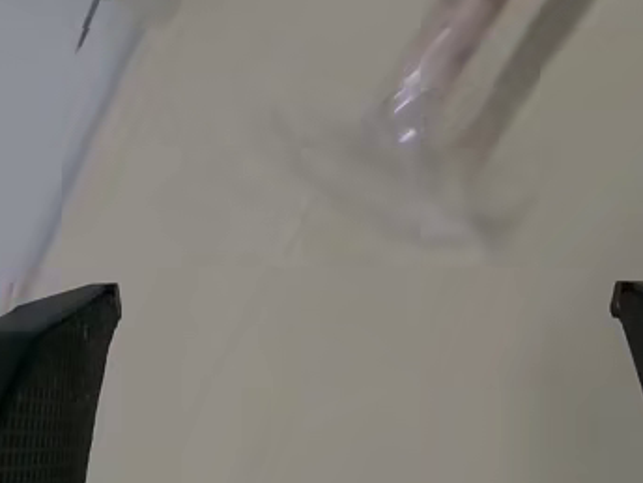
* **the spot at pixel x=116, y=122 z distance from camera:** 60.6 centimetres.
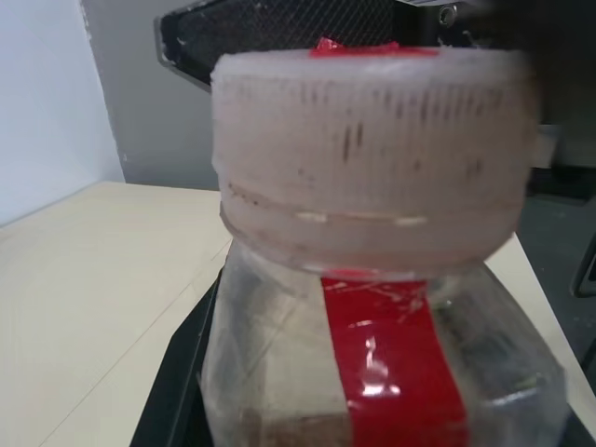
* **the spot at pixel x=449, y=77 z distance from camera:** 6.0 centimetres.
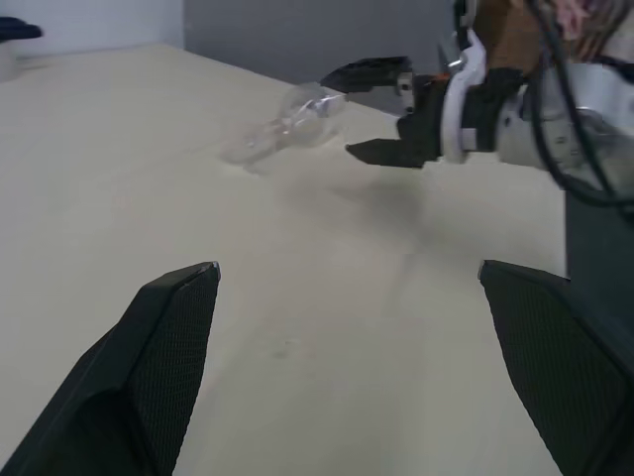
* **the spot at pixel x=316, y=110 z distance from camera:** 35.6 centimetres.
